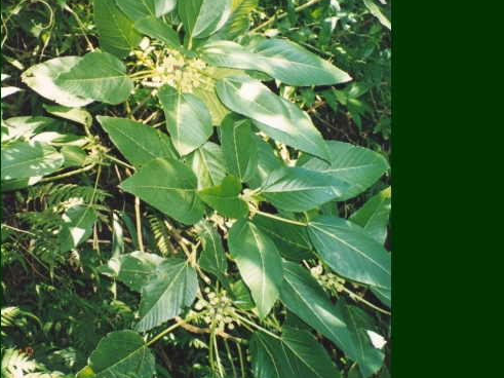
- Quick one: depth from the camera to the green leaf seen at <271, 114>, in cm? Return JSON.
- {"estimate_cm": 118.6}
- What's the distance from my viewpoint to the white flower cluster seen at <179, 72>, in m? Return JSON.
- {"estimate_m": 1.231}
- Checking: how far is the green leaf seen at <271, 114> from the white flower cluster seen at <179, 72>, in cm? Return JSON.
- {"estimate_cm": 14.8}
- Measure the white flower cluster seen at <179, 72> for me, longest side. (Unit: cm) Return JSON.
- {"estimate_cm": 7.6}
